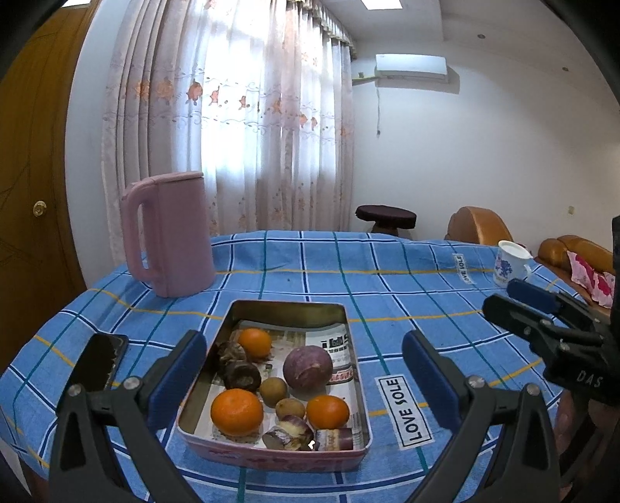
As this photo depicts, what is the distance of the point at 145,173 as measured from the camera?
736 millimetres

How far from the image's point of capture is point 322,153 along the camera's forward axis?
200.7 cm

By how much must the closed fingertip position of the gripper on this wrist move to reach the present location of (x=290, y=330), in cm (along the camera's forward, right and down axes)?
(18.5, -1.8, 5.5)

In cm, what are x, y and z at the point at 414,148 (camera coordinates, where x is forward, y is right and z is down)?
(212.6, 119.8, -125.0)

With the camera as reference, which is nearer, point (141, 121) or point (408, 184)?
point (141, 121)

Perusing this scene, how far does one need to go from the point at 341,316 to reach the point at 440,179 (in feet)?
8.175

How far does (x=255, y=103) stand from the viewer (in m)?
1.154

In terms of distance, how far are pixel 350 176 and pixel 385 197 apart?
467 millimetres

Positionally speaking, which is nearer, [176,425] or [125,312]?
[176,425]

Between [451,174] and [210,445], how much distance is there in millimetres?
2730

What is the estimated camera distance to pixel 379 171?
2410mm

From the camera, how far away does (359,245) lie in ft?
1.669

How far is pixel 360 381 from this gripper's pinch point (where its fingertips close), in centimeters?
10.0

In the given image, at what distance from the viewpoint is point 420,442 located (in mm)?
153

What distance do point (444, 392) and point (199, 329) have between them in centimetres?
30.7

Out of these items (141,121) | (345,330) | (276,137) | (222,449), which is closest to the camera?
(222,449)

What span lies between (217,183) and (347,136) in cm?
166.2

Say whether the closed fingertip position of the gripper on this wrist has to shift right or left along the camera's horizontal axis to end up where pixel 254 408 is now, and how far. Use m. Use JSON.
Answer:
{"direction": "left", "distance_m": 0.041}

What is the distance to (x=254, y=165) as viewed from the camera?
4.267 feet

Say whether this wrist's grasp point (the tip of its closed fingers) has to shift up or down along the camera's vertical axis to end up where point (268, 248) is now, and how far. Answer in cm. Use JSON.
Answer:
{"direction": "up", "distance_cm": 7.0}

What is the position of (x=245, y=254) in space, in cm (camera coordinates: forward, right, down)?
(49.9, -12.5, -2.1)

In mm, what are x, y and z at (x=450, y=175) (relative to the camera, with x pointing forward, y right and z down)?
(2028, 1562, -952)

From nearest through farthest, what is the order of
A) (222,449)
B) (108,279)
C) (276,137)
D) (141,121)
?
(222,449) < (108,279) < (141,121) < (276,137)

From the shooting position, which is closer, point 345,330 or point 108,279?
point 345,330

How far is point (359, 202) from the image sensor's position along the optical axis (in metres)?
2.614

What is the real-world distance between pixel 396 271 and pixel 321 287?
0.578 ft

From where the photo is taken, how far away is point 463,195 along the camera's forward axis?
6.634 feet
